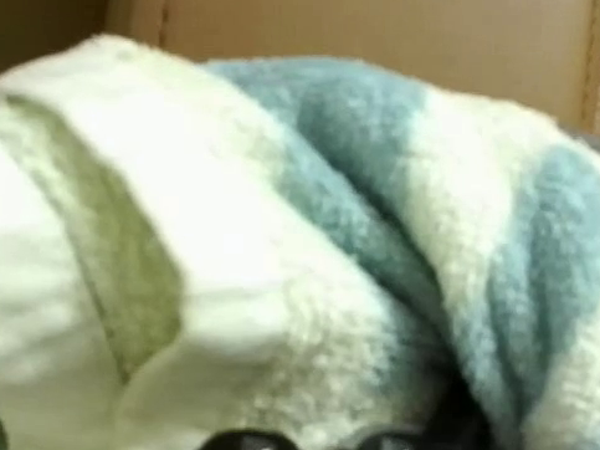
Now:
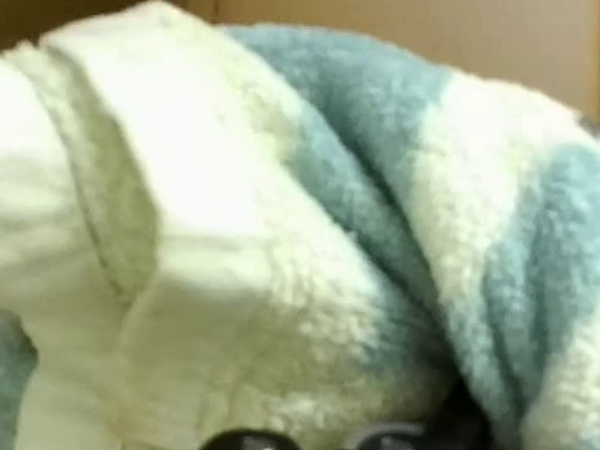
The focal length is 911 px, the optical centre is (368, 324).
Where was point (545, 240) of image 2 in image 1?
moved
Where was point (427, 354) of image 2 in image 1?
moved
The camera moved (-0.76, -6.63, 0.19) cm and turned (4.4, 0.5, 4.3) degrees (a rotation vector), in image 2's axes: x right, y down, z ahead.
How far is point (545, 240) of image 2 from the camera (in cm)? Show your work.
Match in image 1: it moved, so can't triangulate
Estimated depth: about 14.3 cm
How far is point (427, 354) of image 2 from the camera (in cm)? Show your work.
Match in image 1: it moved, so can't triangulate
Estimated depth: about 15.4 cm
